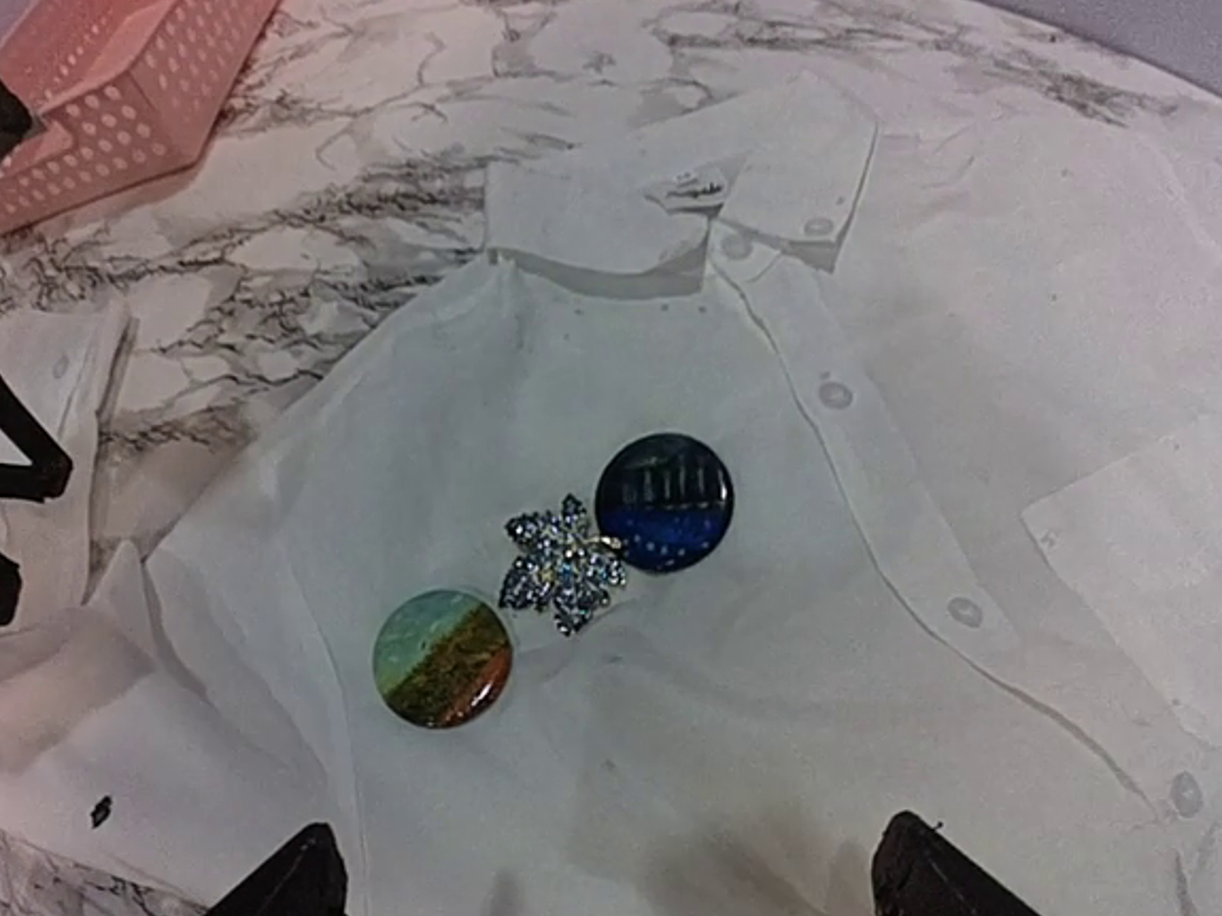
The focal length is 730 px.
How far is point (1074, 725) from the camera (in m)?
0.188
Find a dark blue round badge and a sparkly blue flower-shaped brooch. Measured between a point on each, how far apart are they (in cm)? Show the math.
Dark blue round badge: pixel (668, 502), depth ≈ 22.7 cm
Sparkly blue flower-shaped brooch: pixel (564, 566), depth ≈ 22.5 cm
Difference across the image ≈ 3.8 cm
Depth difference = 22.7 − 22.5 = 0.2 cm
Straight-line distance = √(difference across the image² + depth difference²) = √(3.8² + 0.2²) = 3.8 cm
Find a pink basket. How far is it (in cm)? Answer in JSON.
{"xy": [98, 79], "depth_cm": 25.6}
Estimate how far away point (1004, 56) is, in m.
0.302
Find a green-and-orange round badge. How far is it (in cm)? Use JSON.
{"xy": [443, 655], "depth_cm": 21.6}
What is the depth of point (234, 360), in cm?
27.8
